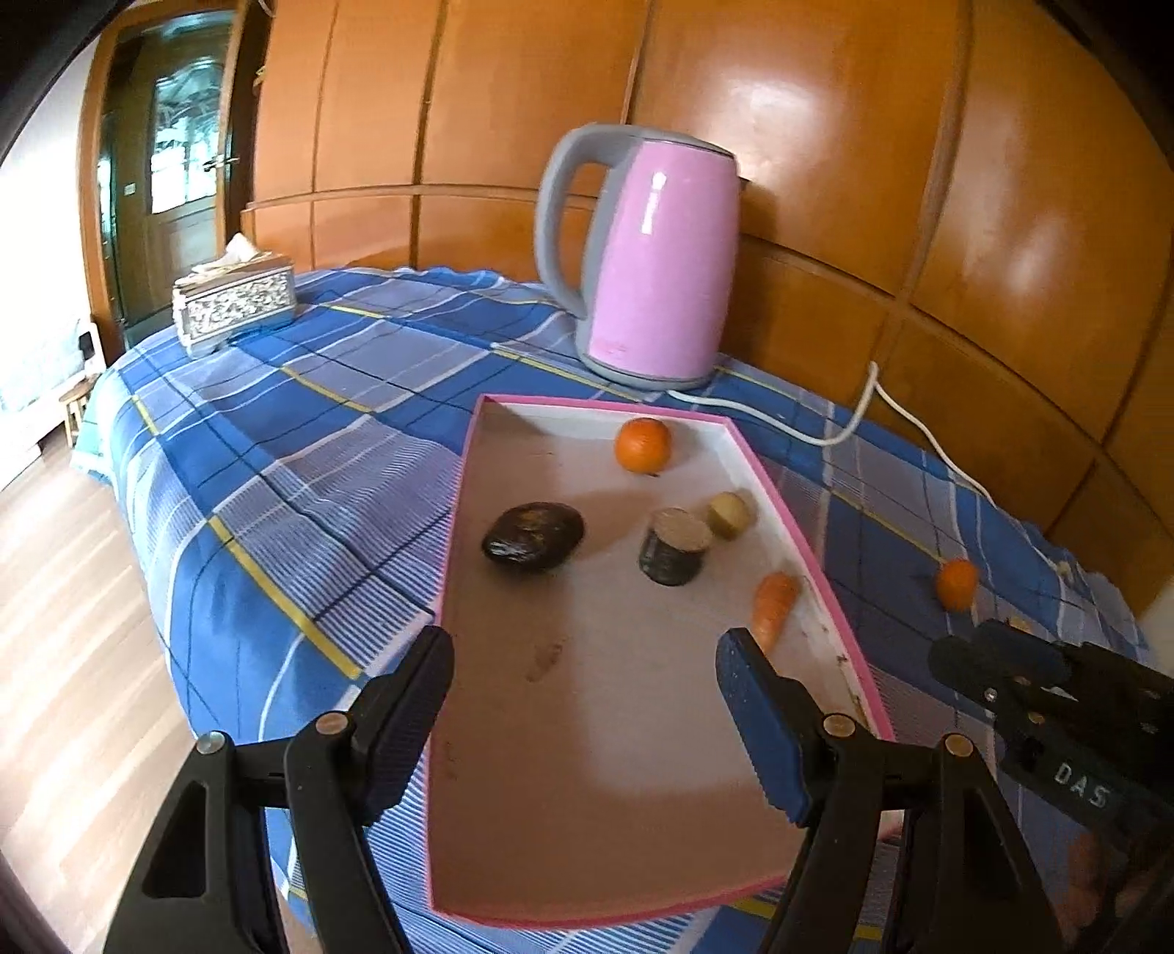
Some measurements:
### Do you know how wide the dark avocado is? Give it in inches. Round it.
2

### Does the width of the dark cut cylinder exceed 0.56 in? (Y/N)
Y

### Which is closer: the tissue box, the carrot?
carrot

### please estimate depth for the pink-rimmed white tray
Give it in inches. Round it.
7

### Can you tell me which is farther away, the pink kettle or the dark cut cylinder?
pink kettle

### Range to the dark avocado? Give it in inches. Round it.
8

